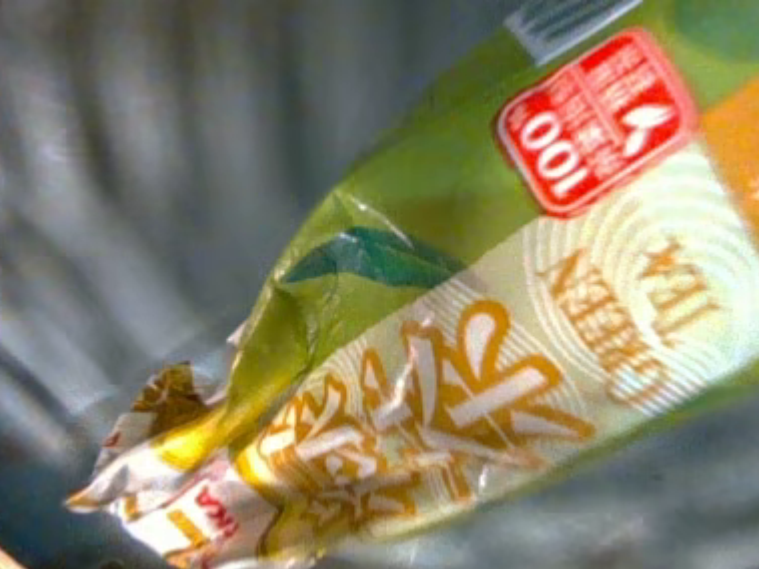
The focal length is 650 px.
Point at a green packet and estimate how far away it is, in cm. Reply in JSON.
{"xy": [697, 187], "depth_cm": 6.0}
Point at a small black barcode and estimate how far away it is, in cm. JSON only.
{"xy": [551, 31], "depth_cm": 6.3}
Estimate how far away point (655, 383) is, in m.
0.070
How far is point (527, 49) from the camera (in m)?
0.064
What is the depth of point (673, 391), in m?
0.071
